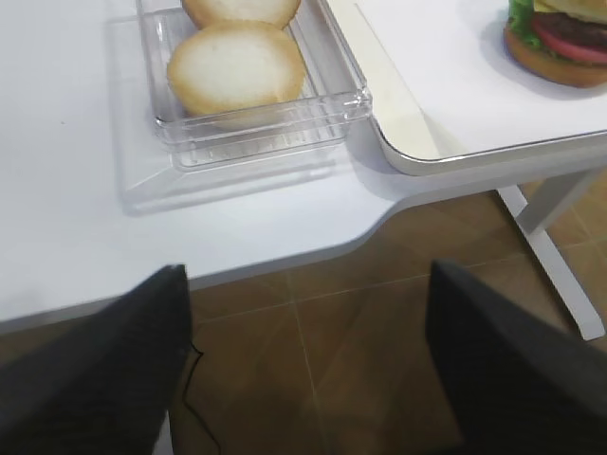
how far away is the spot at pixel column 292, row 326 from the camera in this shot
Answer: approx. 1.037 m
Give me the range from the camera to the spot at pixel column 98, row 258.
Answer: approx. 0.281 m
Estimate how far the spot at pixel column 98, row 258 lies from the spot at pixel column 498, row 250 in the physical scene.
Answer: approx. 1.070 m
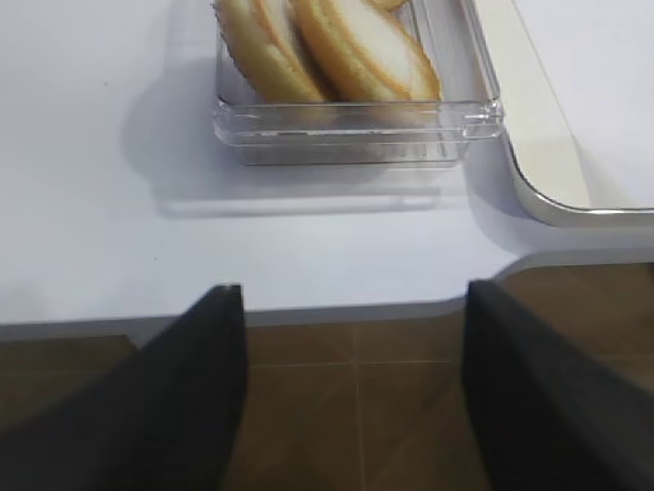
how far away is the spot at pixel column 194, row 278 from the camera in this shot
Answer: approx. 0.291 m
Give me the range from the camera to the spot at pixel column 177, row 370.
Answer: approx. 0.087 m
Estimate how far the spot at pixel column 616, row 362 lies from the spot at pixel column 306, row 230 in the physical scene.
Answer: approx. 0.961 m
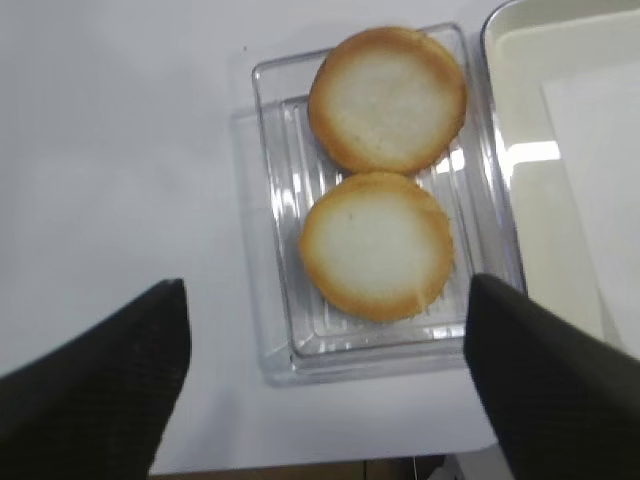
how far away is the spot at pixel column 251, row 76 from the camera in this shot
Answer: approx. 0.370 m
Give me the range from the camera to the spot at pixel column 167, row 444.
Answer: approx. 0.344 m
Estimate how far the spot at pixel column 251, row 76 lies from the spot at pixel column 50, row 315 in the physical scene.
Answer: approx. 0.236 m
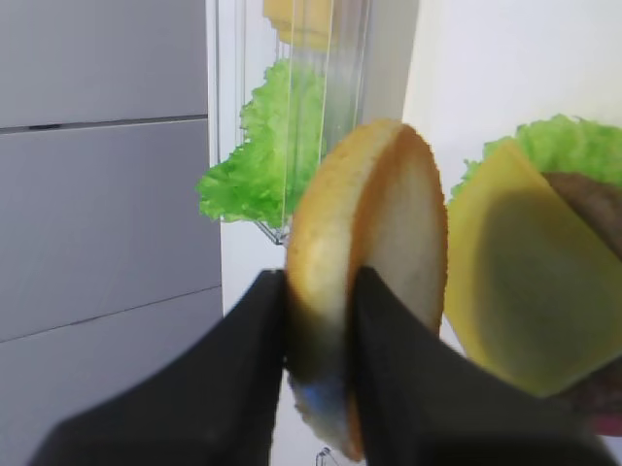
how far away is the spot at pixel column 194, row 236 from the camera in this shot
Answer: approx. 0.951 m
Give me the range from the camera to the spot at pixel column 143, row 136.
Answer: approx. 0.815 m
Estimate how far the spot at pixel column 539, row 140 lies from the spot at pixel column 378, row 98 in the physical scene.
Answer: approx. 0.110 m
